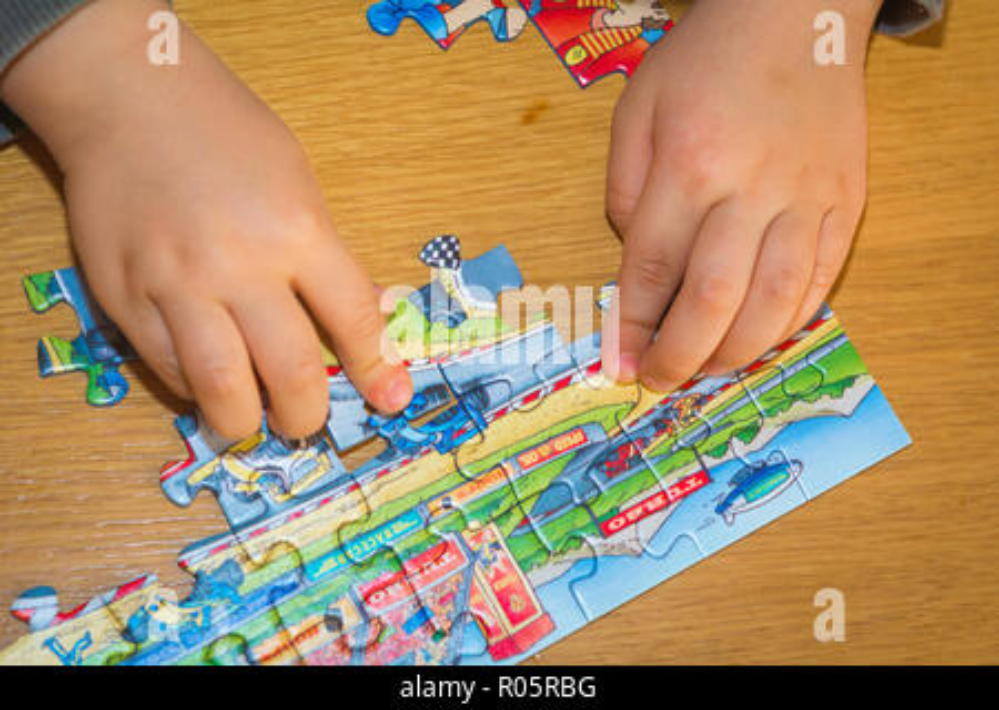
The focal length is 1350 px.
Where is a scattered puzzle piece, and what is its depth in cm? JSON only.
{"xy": [85, 345], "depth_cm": 26.5}
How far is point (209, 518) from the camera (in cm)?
25.9
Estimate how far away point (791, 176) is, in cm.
27.5
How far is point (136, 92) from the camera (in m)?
0.258
